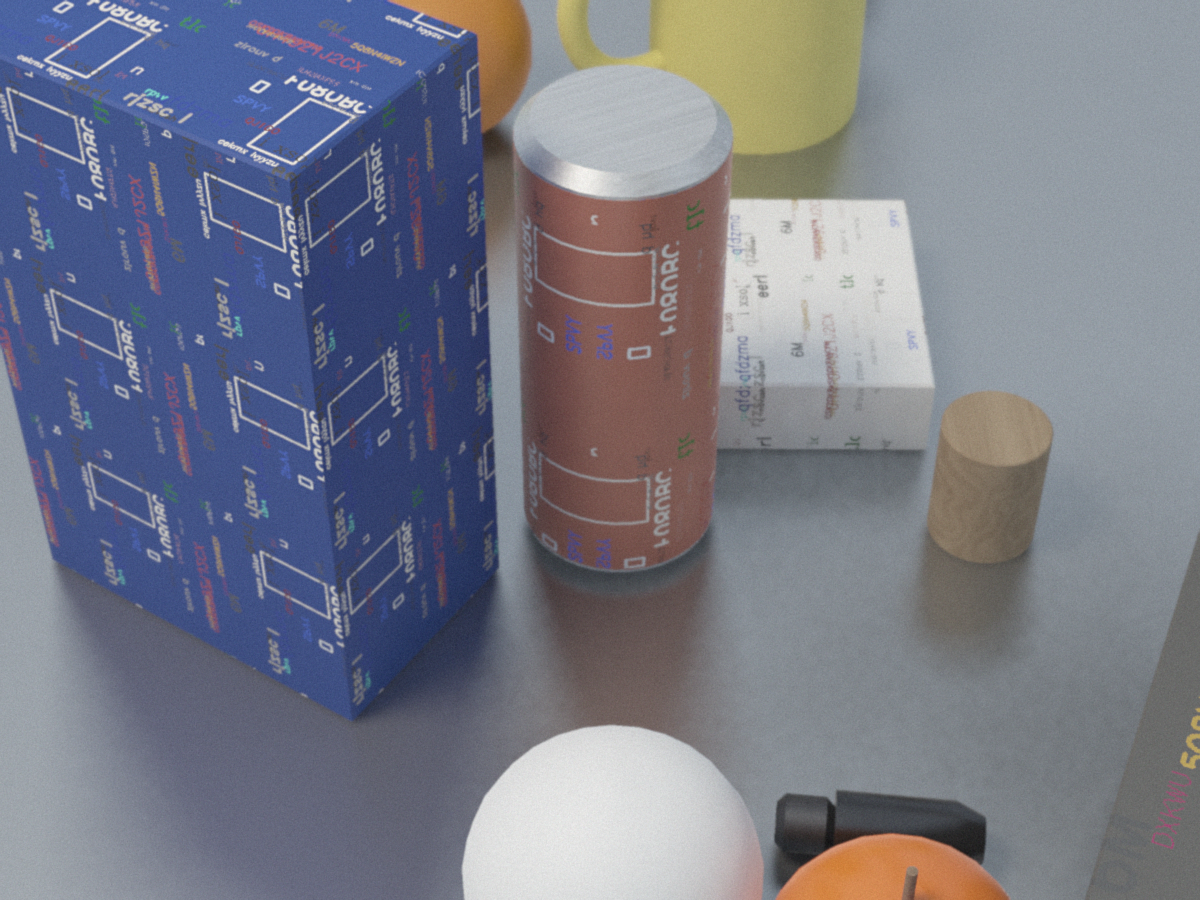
how far away is the can located at x=620, y=312 from the camera in this shot
Measure in centimetres. A rough figure will do. Return JSON.
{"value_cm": 53}

How much distance separates the camera from the box located at x=254, y=319 in centimetres? A rough figure will do. Return JSON.
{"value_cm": 48}

Which of these is closer to the viewer: the point at x=776, y=459 or the plug located at x=874, y=816? Return JSON.
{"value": "plug located at x=874, y=816"}

Is it the cylinder located at x=989, y=476 or the point at x=897, y=137 that's closer to the camera? Return JSON.
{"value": "cylinder located at x=989, y=476"}

From the camera, how far is the point at x=764, y=848 in centimetres? A rough figure will do. Return JSON.
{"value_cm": 53}

What's the distance from my viewpoint to the point at x=226, y=775 in centimetres? A rough figure will do. Return JSON.
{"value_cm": 55}

Estimate depth: the point at x=682, y=71. Measure in centimetres. A rough figure will do. Return JSON.
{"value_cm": 73}

